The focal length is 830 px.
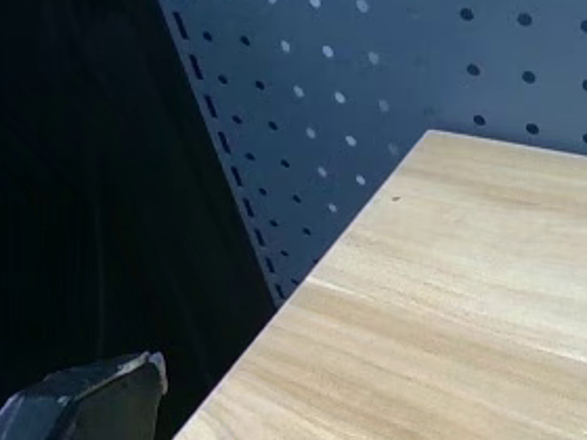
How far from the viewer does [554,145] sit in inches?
13.76

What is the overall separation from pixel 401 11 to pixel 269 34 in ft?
0.32

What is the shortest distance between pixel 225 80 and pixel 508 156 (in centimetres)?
19.7

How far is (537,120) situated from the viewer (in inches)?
13.71

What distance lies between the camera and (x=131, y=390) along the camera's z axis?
0.09 m

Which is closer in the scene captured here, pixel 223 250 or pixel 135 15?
pixel 135 15

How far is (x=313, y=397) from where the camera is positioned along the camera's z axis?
277 millimetres

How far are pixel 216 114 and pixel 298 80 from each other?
0.08m

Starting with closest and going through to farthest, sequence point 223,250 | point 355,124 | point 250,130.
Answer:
point 355,124 < point 250,130 < point 223,250

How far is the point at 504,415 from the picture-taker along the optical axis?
0.818ft

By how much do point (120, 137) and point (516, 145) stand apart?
12.23 inches

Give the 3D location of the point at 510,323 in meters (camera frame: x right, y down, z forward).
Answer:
(0.075, 0.036, 0.279)

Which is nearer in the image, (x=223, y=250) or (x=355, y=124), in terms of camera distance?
(x=355, y=124)

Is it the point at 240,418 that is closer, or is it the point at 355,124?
the point at 240,418

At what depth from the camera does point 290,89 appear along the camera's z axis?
0.46 meters

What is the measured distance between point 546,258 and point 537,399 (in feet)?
0.21

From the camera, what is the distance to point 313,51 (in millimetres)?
426

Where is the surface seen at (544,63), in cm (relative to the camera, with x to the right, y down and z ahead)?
(9.9, -6.2, 33.0)

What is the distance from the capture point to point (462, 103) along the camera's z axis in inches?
14.70

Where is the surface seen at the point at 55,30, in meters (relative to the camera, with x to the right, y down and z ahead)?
(-0.144, -0.114, 0.534)

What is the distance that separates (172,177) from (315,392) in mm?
365

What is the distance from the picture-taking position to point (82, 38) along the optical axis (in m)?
0.55

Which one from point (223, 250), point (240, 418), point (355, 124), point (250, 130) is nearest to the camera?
point (240, 418)
